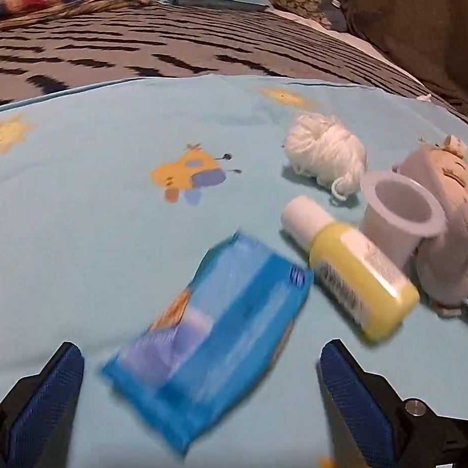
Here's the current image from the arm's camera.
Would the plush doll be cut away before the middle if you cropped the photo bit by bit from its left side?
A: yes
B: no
B
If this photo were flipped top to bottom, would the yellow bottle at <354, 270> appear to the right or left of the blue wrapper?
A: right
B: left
A
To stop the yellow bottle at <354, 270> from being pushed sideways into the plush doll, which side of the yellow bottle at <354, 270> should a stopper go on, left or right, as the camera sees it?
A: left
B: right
B
